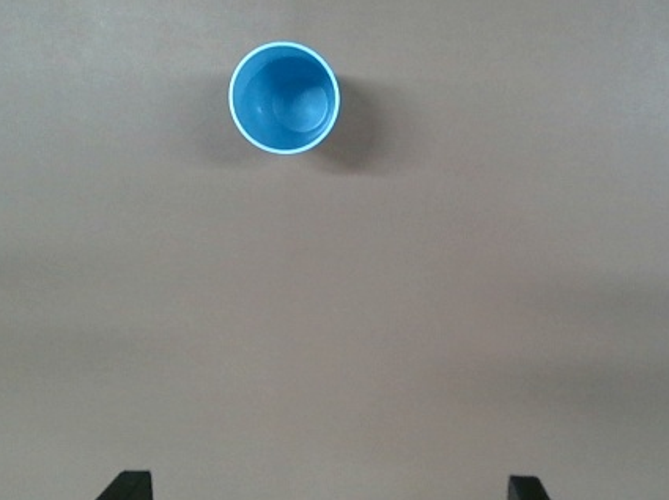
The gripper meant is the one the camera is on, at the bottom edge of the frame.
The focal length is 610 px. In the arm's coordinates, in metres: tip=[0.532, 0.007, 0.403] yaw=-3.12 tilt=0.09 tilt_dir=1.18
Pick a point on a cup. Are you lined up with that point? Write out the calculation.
Cup: pixel (285, 99)
Where the gripper would land: (374, 245)
Offset right in the image ≈ -0.076 m
Offset up in the image ≈ 0.132 m
Image right, in the arm's axes = (cos(yaw), sin(yaw)) = (cos(-3.12), sin(-3.12)) = (-1.000, -0.022)
Image up, in the arm's axes = (-sin(yaw), cos(yaw)) = (0.022, -1.000)
Move = offset right * image right + offset up * image up = -0.076 * (-1.000, -0.022) + 0.132 * (0.022, -1.000) = (0.079, -0.130) m
New position = tip + move = (0.532, 0.007) + (0.079, -0.130) = (0.611, -0.123) m
Length of the move = sqrt(0.079^2 + (-0.130)^2) = 0.152 m
Lined up (within 0.02 m)? 0.152 >= 0.02, so no
